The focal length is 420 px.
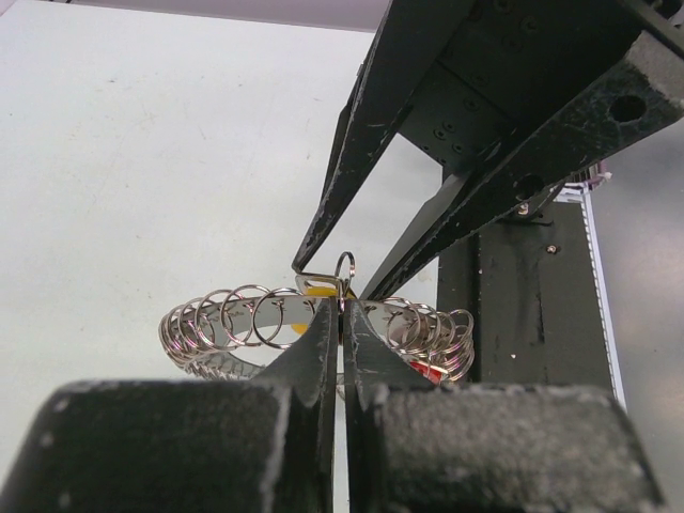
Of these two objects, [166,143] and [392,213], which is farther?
[166,143]

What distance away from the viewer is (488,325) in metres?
0.396

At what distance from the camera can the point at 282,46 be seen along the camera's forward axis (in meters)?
0.627

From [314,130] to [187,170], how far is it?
165 mm

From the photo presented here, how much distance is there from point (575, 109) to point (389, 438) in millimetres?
110

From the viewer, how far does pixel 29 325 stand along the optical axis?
0.403 metres

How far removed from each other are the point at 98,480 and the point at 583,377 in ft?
1.379

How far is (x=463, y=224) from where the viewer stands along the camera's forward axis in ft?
0.472

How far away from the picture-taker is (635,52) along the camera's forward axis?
9.9cm

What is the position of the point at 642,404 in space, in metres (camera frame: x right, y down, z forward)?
(0.260, 0.127, 0.362)

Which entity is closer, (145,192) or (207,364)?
(207,364)

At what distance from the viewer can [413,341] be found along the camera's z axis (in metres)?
0.195

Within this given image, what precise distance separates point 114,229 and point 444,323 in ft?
1.338

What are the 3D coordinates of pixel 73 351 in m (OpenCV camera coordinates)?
(-0.258, 0.086, 0.391)

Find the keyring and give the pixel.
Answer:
(230,321)

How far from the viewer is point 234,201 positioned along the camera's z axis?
1.572 feet

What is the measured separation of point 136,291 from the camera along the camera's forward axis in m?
0.422

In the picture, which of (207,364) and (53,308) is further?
(53,308)
